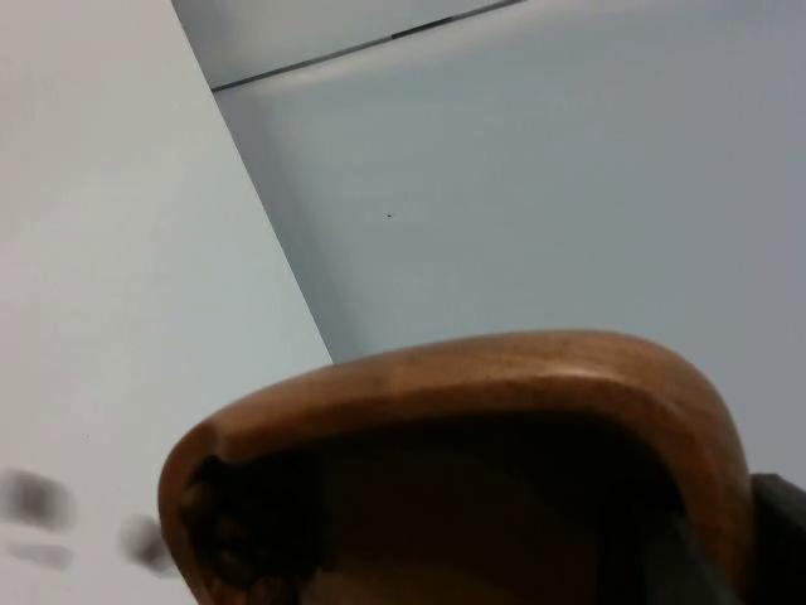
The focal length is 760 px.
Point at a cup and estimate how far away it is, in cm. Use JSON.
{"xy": [504, 392], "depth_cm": 10.9}
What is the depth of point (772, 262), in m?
0.433
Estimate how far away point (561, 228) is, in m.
0.479
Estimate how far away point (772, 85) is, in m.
0.384
